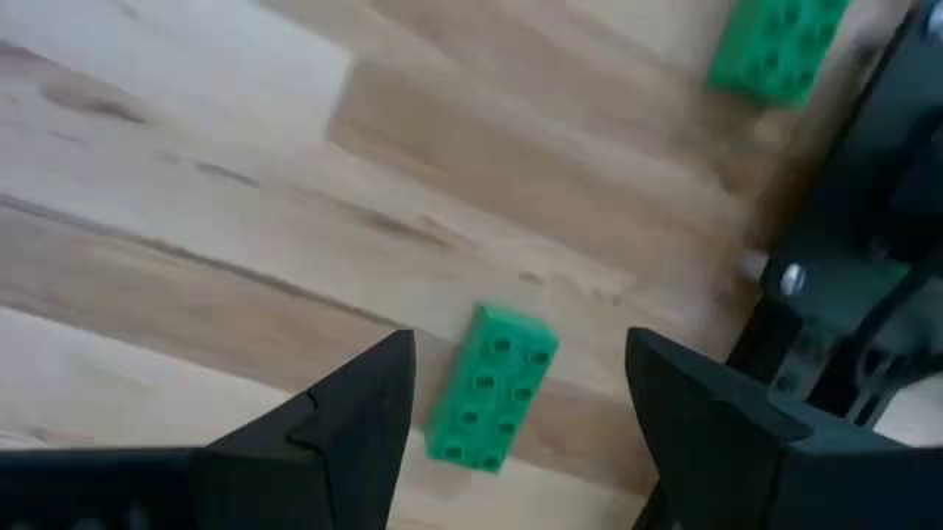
<question>How far ahead of the fingertips is the block at (509, 348), measured along the gripper's pointing direction, in cm? Roughly is fine.</question>
<answer>7 centimeters.</answer>
<question>From the wrist camera's point of view, how high or low is the block at (509, 348) relative to the gripper's aim, in cm? Roughly is fine.</question>
<answer>4 centimeters down.</answer>
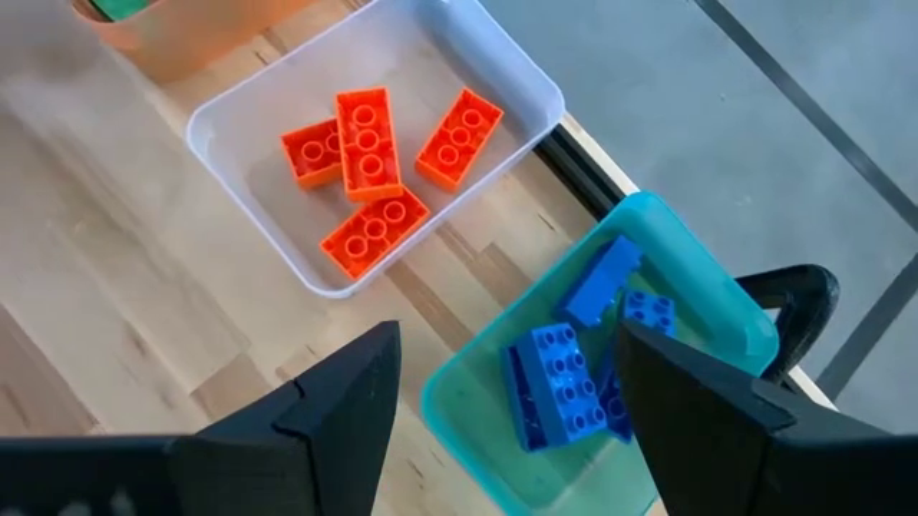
<question>How far ahead of the fingertips is the blue block at (588, 300), measured along the gripper's pointing direction, in cm? Roughly is fine.</question>
<answer>17 centimeters.</answer>
